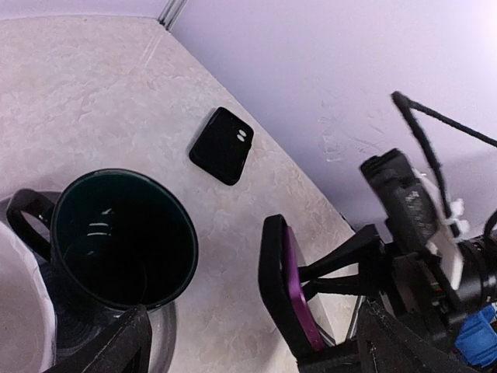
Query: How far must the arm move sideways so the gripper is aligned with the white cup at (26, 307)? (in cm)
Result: left 10.3 cm
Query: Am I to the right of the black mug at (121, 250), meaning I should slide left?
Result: yes
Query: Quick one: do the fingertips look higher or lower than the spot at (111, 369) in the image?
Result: higher
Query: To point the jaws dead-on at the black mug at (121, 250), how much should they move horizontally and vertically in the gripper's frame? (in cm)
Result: left 10.7 cm / down 5.1 cm
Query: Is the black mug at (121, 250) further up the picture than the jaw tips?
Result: yes
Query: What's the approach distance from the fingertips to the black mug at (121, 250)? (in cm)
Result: about 10.1 cm
